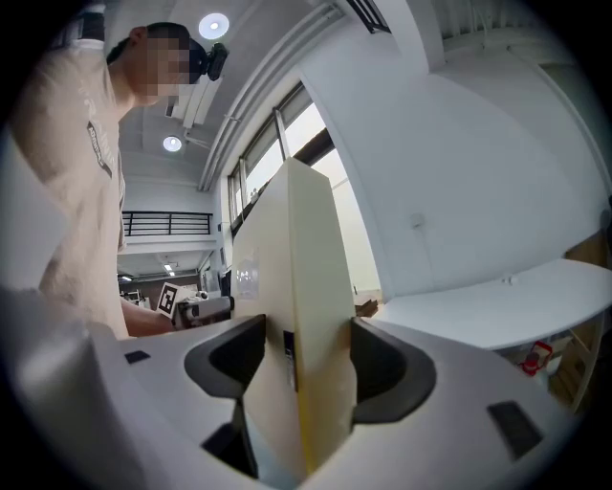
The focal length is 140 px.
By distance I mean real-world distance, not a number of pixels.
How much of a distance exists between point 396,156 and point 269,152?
8.943 feet

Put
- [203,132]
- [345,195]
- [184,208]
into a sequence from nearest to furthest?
[345,195]
[203,132]
[184,208]

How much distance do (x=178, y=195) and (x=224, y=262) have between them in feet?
10.079

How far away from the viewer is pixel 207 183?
14.010ft

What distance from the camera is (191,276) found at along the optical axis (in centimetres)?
624.1

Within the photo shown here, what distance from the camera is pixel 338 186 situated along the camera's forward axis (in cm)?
163.9

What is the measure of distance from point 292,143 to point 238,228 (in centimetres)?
230.5

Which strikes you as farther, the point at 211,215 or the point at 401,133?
the point at 211,215

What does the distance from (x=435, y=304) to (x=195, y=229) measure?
5589mm

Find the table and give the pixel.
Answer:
(496,307)

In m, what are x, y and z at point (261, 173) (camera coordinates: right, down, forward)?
(-1.007, -1.590, 2.927)

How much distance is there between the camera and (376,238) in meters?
1.021

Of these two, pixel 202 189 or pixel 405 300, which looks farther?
pixel 202 189

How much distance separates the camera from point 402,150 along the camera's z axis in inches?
33.41

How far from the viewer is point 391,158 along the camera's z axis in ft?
2.986

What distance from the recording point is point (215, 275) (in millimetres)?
3995

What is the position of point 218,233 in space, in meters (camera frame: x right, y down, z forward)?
(-2.639, -0.343, 3.906)

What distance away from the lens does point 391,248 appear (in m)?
0.966
